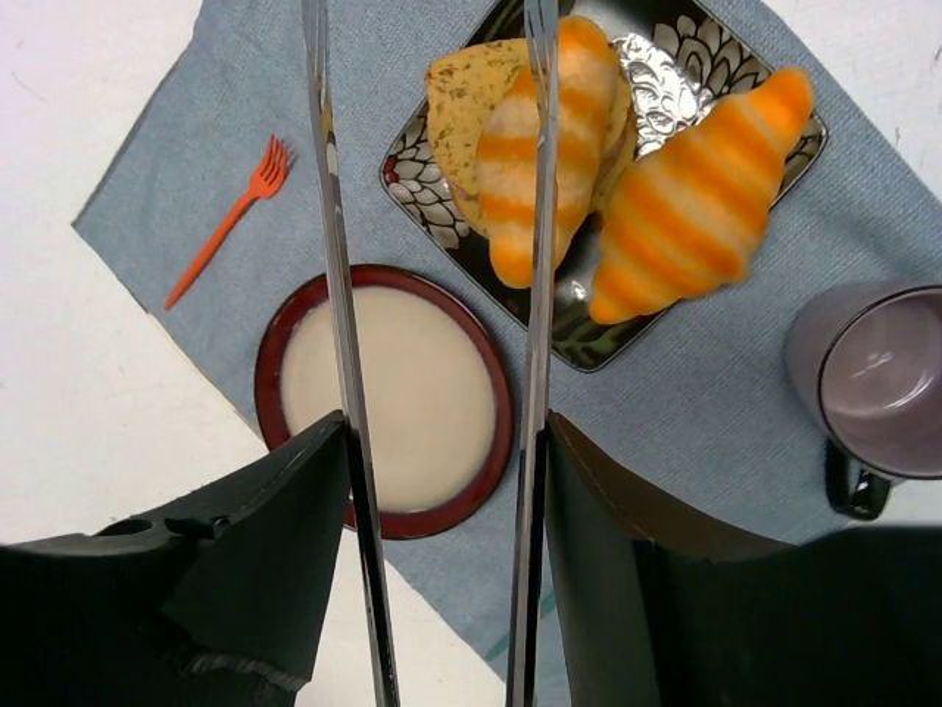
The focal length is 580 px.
How far is it from the fingertips to the flat bun?
Options: 156 millimetres | 105 millimetres | 233 millimetres | 348 millimetres
=> 233 millimetres
Teleop here — fingers closer to the black patterned tray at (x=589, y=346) or the pale golden roll at (x=508, y=162)?
Options: the pale golden roll | the black patterned tray
=> the pale golden roll
How far ahead, along the approach direction, is the darker orange roll at (x=691, y=193) from the gripper fingers?
Options: 36 millimetres | 159 millimetres | 76 millimetres
=> 159 millimetres
What lateral offset do the fingertips have to make up to be aligned with the darker orange roll at (x=691, y=193)?
Options: right by 112 millimetres | left by 112 millimetres
=> right by 112 millimetres
